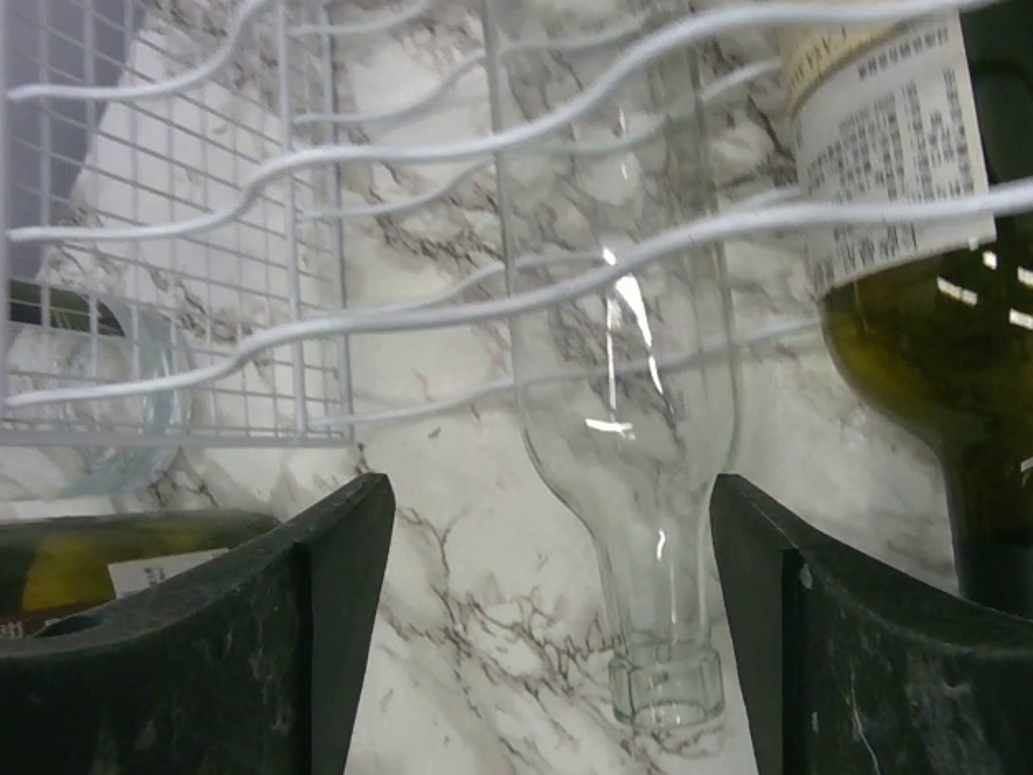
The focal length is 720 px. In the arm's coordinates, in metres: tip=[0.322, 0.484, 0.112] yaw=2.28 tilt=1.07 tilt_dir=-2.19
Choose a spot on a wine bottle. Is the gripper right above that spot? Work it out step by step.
Wine bottle: at (1014, 314)
Going straight down, the gripper lands at: (676, 494)
Error right in the image ≈ 0.089 m
Error up in the image ≈ 0.033 m
Image right, in the arm's axes = (cos(yaw), sin(yaw)) = (cos(2.28), sin(2.28)) = (-0.651, 0.759)
Image up, in the arm's axes = (-sin(yaw), cos(yaw)) = (-0.759, -0.651)
Move = error right × image right + error up × image up = 0.089 × (-0.651, 0.759) + 0.033 × (-0.759, -0.651) = (-0.083, 0.046) m
New position = tip + move = (0.322, 0.484) + (-0.083, 0.046) = (0.239, 0.530) m
Distance to move = √((-0.083)² + 0.046²) = 0.095 m
Lined up (within 0.02 m)? 0.095 ≥ 0.02, so no
